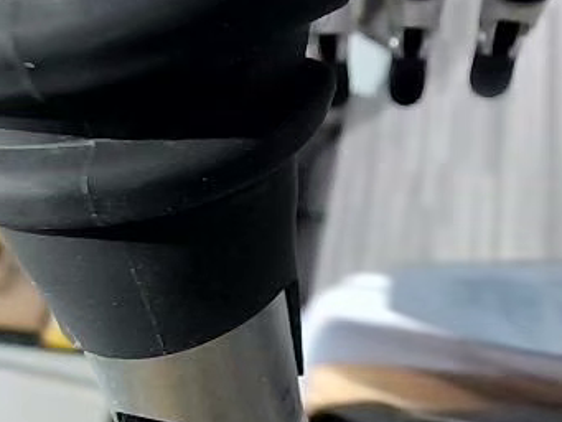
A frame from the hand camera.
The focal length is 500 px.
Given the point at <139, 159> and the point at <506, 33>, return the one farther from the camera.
the point at <506, 33>
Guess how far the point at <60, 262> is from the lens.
7.6 cm
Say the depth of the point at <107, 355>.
8.8 cm
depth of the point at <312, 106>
7.6 cm
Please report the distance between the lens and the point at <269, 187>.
8.0 cm
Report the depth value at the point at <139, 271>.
7.7 cm
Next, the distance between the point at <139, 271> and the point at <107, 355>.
2.0 cm
